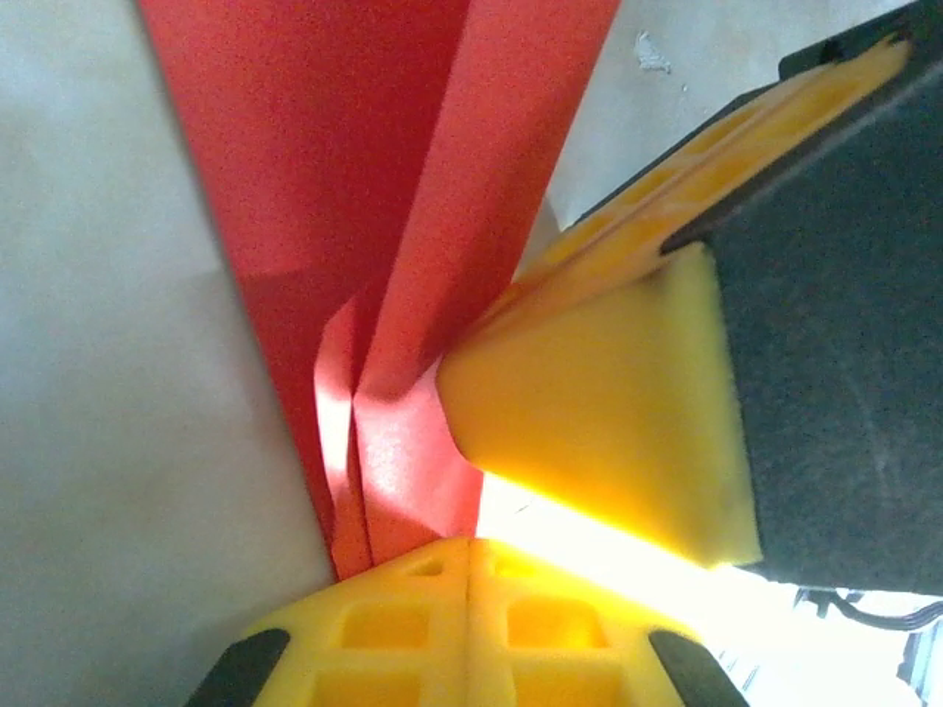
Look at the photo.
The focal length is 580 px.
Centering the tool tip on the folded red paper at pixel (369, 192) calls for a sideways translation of 1.1 cm to the left.
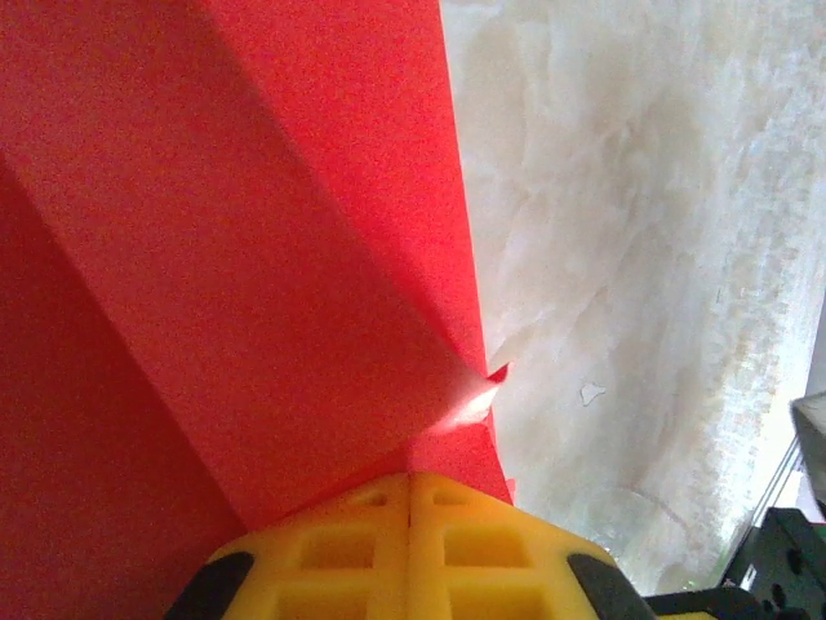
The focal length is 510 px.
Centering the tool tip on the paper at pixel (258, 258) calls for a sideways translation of 1.9 cm to the left.
